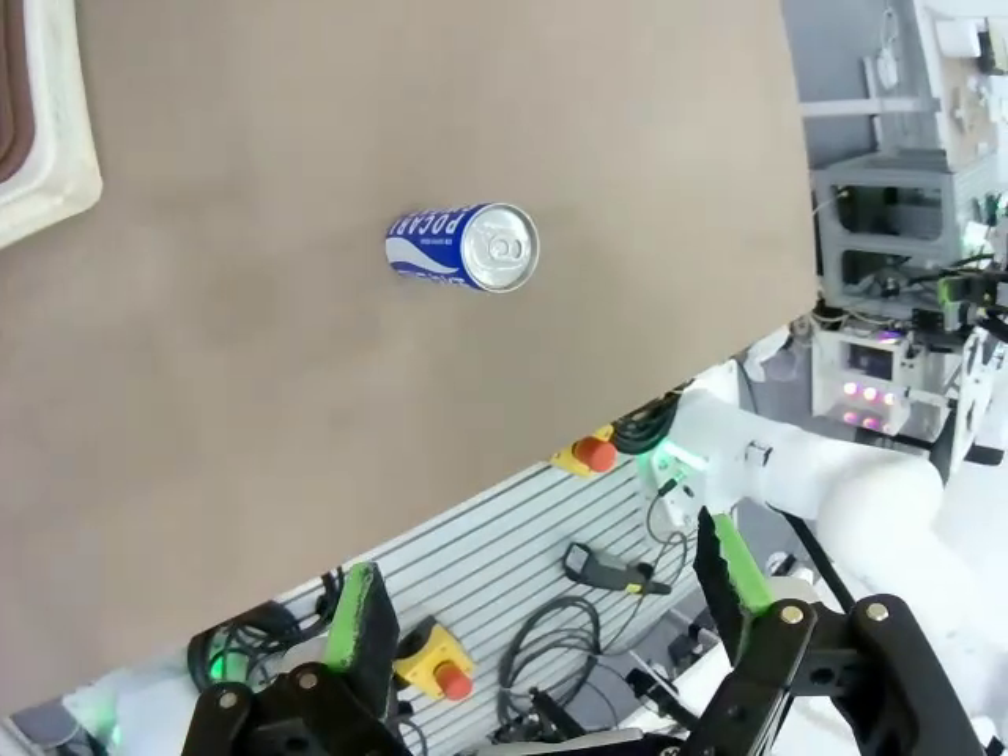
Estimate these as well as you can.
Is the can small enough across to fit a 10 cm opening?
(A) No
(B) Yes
B
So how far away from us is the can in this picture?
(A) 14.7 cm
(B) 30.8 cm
B
